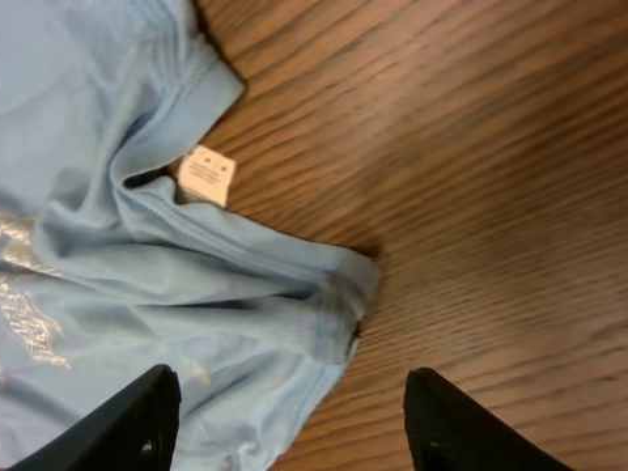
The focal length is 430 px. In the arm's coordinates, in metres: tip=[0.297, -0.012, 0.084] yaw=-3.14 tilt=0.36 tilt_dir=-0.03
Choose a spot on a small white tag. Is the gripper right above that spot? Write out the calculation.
Small white tag: at (208, 169)
Going straight down, the gripper lands at: (371, 232)
Error right in the image ≈ -0.076 m
Error up in the image ≈ 0.018 m
Image right, in the arm's axes = (cos(yaw), sin(yaw)) = (cos(-3.14), sin(-3.14)) = (-1.000, -0.002)
Image up, in the arm's axes = (-sin(yaw), cos(yaw)) = (0.002, -1.000)
Move = error right × image right + error up × image up = -0.076 × (-1.000, -0.002) + 0.018 × (0.002, -1.000) = (0.076, -0.018) m
New position = tip + move = (0.297, -0.012) + (0.076, -0.018) = (0.373, -0.030) m
Distance to move = √(0.076² + (-0.018)²) = 0.078 m
Lined up (within 0.02 m)? 0.078 ≥ 0.02, so no
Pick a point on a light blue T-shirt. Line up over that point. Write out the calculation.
Light blue T-shirt: at (63, 281)
Going straight down, the gripper lands at: (371, 232)
Error right in the image ≈ -0.186 m
Error up in the image ≈ -0.064 m
Image right, in the arm's axes = (cos(yaw), sin(yaw)) = (cos(-3.14), sin(-3.14)) = (-1.000, -0.002)
Image up, in the arm's axes = (-sin(yaw), cos(yaw)) = (0.002, -1.000)
Move = error right × image right + error up × image up = -0.186 × (-1.000, -0.002) + (-0.064) × (0.002, -1.000) = (0.186, 0.064) m
New position = tip + move = (0.297, -0.012) + (0.186, 0.064) = (0.483, 0.052) m
Distance to move = √(0.186² + 0.064²) = 0.197 m
Already lined up (within 0.02 m)? 0.197 ≥ 0.02, so no
